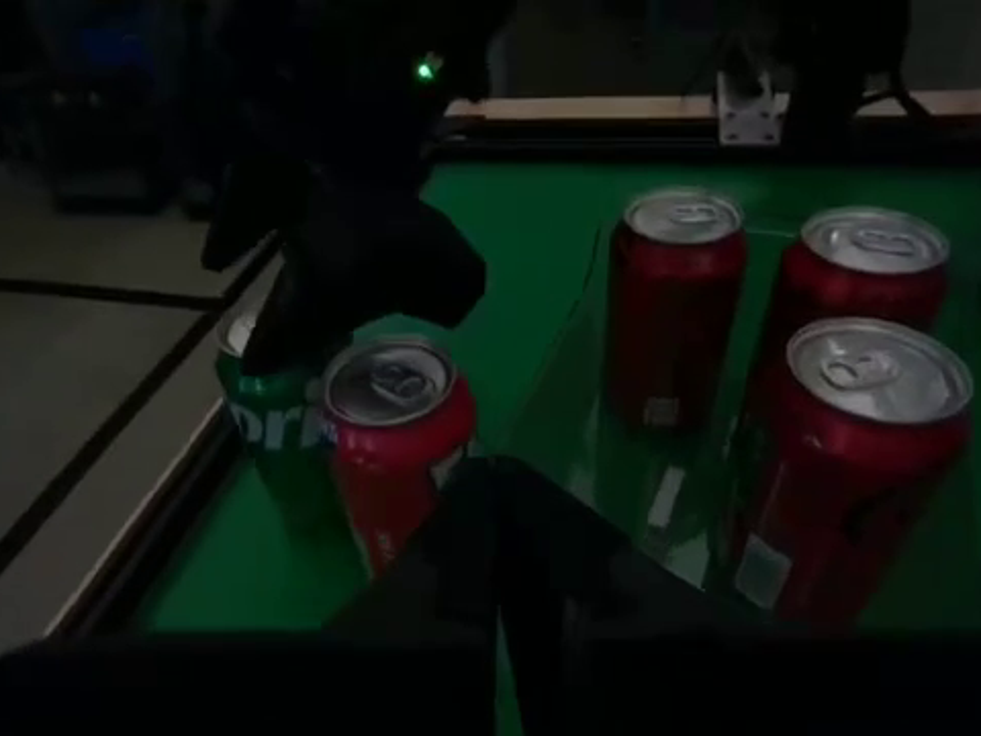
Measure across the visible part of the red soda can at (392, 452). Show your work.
Actual size ≈ 6.0 cm
Edge pixels: (331, 469), (475, 431)
Size in the image = sqrt((475 - 331)^2 + (469 - 431)^2) = 149 px
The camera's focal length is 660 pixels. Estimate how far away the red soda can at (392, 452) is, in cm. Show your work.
Distance = focal length * actual size / size in the image = 660 * 6.0 / 149 = 26.6 cm
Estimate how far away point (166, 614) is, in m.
0.340
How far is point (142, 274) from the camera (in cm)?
240.8
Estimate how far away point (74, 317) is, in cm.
224.6
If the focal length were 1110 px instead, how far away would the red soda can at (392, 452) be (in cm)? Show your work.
Distance = focal length * actual size / size in the image = 1110 * 6.0 / 149 = 44.7 cm
